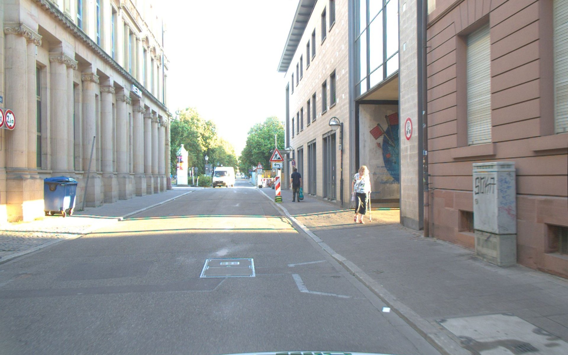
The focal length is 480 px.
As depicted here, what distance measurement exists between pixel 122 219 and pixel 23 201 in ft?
12.8

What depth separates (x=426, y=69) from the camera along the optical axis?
35.4 feet

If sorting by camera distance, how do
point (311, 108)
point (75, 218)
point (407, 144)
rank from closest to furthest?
point (407, 144), point (75, 218), point (311, 108)

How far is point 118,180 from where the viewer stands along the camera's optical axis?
92.1 feet

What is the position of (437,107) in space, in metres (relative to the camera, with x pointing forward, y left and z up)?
(10.63, -3.32, 1.42)

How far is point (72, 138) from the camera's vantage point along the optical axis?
772 inches

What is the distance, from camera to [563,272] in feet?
21.2

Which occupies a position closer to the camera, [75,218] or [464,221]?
[464,221]

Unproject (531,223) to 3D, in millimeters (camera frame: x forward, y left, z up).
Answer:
(7174, -3653, -695)

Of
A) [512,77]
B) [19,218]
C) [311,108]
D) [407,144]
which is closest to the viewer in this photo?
[512,77]

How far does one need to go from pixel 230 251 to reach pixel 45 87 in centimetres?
1253

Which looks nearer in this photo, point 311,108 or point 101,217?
point 101,217

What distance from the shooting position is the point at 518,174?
7421 mm

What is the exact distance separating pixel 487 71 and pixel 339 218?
26.5 feet

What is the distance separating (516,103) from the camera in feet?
25.0

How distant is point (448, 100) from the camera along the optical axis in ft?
33.0

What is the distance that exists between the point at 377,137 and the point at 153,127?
24.7 meters

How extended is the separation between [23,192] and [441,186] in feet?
41.0

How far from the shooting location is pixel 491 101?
8.84m

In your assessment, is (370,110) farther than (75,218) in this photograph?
Yes

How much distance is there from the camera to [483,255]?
7.95 m

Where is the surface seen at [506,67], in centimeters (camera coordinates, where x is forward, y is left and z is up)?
(786, -359, 169)

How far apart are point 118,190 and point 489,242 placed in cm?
2402
